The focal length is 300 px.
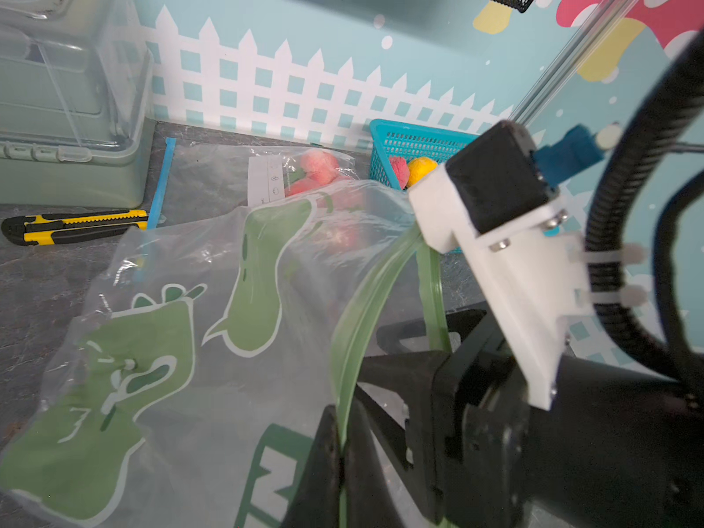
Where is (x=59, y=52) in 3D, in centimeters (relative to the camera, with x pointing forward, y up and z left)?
(24.1, 17.1, 25.4)

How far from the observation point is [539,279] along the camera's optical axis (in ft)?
0.357

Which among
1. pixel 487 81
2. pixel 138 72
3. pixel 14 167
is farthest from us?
pixel 487 81

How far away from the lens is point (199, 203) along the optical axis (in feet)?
1.472

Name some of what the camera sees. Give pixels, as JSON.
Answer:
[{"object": "clear green-printed zip-top bag", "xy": [171, 319]}]

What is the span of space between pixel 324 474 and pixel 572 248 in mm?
103

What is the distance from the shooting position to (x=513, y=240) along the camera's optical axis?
10.8cm

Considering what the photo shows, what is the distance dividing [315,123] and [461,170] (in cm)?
59.0

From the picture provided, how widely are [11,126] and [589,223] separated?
1.487 ft

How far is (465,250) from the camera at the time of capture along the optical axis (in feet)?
0.377

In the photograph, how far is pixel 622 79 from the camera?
0.571m

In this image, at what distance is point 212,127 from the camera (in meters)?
0.579

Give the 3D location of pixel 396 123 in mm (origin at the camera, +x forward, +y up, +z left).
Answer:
(577, 259, -86)

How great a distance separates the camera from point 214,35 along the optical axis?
1.505 ft

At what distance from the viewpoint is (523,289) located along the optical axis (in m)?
0.110

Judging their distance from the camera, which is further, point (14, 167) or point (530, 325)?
point (14, 167)

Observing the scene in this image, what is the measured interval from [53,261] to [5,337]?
0.087 meters

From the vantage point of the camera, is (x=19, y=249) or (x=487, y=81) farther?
(x=487, y=81)
